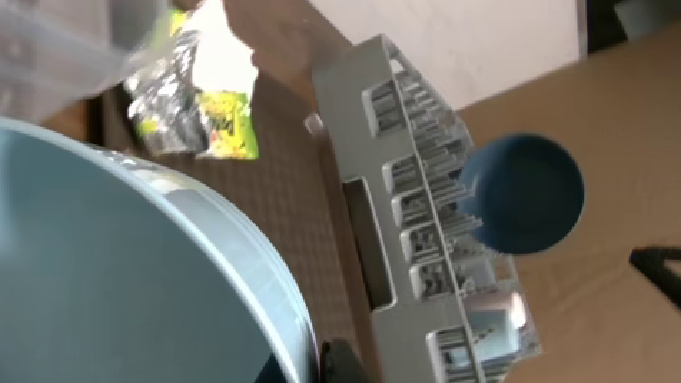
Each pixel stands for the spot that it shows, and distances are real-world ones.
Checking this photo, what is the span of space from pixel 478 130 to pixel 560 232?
45.0 cm

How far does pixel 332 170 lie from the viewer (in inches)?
21.36

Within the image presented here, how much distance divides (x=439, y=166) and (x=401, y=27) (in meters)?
0.24

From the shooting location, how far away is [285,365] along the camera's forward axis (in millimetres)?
70

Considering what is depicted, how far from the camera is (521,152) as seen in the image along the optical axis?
0.81 meters

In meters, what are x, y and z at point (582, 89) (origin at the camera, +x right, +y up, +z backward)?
(0.523, 0.221, -1.034)

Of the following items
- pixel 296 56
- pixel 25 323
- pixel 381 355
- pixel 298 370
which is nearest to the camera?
pixel 298 370

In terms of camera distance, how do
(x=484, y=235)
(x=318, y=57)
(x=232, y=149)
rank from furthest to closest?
(x=484, y=235) > (x=318, y=57) > (x=232, y=149)

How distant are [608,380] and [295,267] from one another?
0.84 metres

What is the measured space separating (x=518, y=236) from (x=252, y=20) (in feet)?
1.81

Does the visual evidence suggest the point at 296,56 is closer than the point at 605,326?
Yes

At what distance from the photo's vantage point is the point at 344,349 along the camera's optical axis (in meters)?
0.09

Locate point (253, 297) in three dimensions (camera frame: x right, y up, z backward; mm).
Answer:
(-14, -17, -73)

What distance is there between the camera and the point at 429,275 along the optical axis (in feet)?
1.64

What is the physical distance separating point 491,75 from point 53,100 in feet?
3.20

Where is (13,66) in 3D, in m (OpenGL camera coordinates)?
(-0.116, 0.045, -0.158)

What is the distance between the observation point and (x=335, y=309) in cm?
44.5

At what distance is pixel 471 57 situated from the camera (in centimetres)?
94.4

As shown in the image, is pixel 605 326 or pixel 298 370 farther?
pixel 605 326

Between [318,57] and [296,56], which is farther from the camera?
[318,57]

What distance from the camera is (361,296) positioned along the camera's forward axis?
1.638 ft

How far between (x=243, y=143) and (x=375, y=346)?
0.26 metres

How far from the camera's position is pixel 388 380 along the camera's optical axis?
1.615 feet
